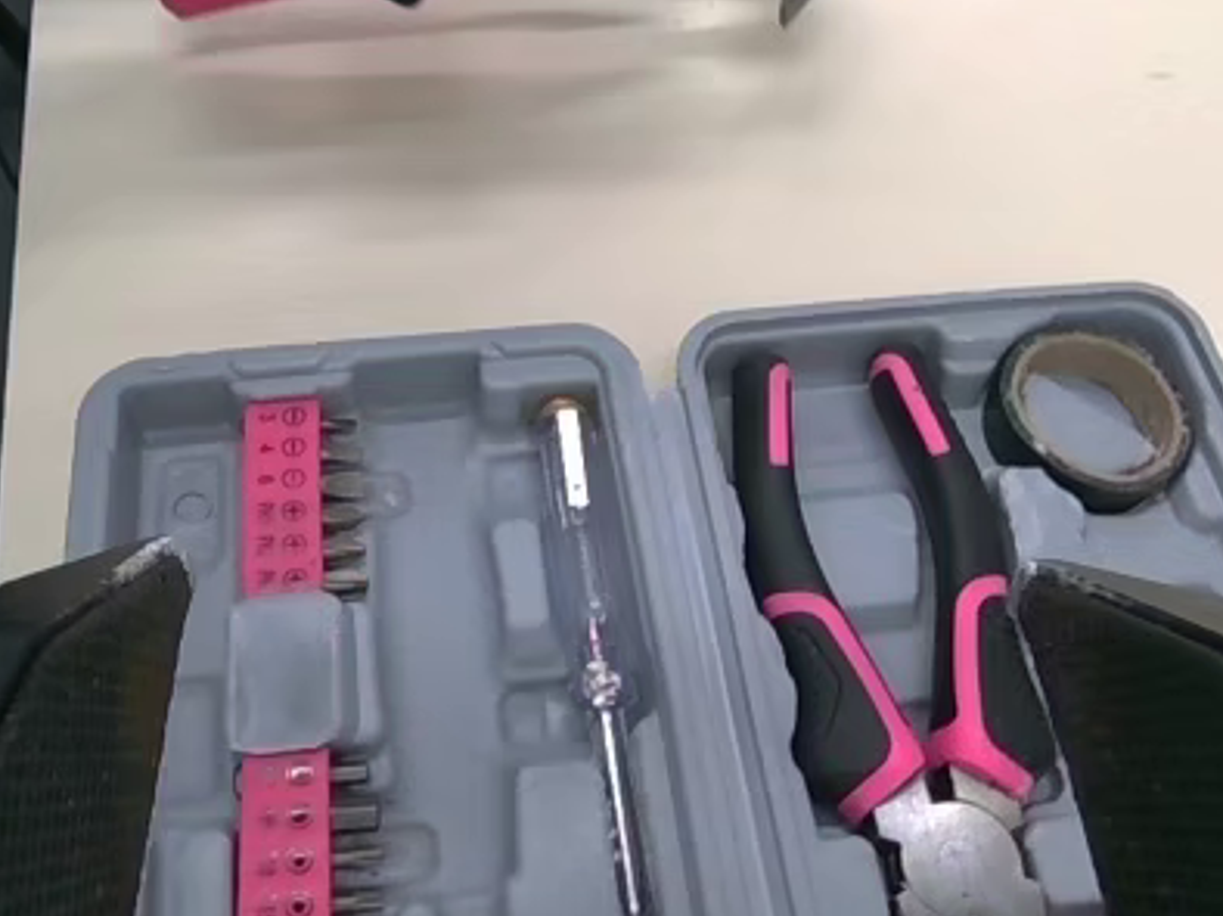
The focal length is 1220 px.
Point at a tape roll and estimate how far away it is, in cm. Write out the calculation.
Location: (1106, 361)
Edge pixels: (1000, 367), (1183, 465)
Size in pixels = sqrt((1183 - 1000)^2 + (465 - 367)^2) = 208 px
True size: about 4.3 cm
Distance from the camera = focal length * true size / size in pixels = 1220 * 4.3 / 208 = 25.2 cm
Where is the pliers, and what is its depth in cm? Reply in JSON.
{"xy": [938, 802], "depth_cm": 21.6}
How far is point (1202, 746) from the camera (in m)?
0.075
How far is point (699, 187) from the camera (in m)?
0.307
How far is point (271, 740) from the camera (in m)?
0.220
